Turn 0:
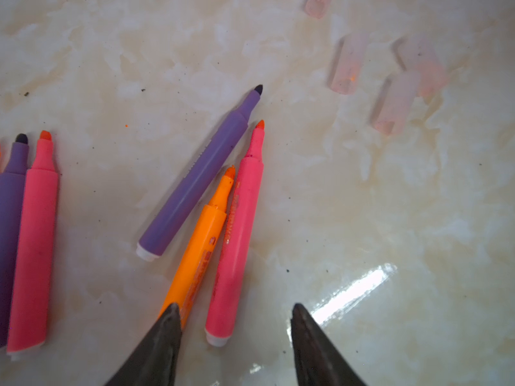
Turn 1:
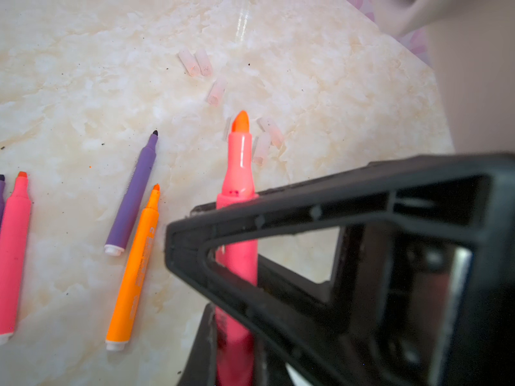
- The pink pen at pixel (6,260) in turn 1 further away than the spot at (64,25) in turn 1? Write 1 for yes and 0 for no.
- 0
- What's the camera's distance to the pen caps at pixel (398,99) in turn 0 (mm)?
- Roughly 157 millimetres.
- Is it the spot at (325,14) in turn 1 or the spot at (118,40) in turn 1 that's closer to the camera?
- Pretty sure it's the spot at (118,40) in turn 1.
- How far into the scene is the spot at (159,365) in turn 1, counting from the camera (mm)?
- Somewhere near 151 millimetres.
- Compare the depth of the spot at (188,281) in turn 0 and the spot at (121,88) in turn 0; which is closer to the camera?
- The spot at (188,281) in turn 0 is in front.
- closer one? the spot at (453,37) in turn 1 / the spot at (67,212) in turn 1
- The spot at (453,37) in turn 1 is nearer.
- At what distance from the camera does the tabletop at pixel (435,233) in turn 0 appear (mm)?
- About 146 millimetres from the camera.
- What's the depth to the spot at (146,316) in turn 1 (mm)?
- I'd estimate 160 millimetres.
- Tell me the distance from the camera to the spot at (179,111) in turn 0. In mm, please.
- 143 millimetres or so.
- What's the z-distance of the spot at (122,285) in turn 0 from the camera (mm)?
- Roughly 123 millimetres from the viewpoint.
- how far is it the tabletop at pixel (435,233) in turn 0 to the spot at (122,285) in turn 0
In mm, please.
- roughly 193 millimetres
